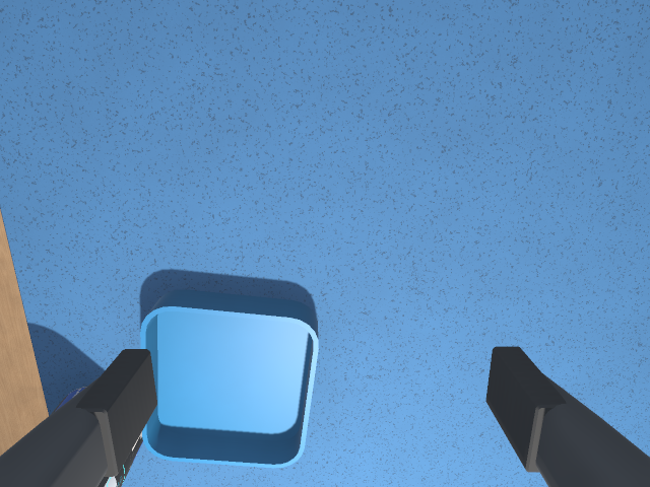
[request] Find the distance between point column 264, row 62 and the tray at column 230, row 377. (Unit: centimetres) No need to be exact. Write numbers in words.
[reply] twenty-four centimetres
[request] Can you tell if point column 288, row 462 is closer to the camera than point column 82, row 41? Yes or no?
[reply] no
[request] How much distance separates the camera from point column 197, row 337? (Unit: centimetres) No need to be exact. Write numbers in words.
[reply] thirty-three centimetres
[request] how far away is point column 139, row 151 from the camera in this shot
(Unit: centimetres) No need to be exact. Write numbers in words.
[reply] twenty-eight centimetres
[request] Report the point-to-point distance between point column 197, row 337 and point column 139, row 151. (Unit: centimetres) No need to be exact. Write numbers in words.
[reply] fifteen centimetres
